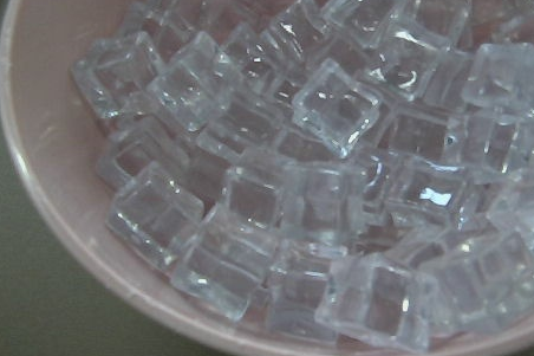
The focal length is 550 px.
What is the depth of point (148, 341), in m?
0.21
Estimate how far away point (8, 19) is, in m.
0.16
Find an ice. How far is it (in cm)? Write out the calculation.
Position in the image: (350, 144)
Endpoints: (303, 88), (365, 134)
Apparent span = sqrt((365 - 303)^2 + (134 - 88)^2) = 77 px
Real span: about 2.7 cm
Depth = focal length * real span / apparent span = 550 * 2.7 / 77 = 19.3 cm
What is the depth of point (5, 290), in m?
0.22
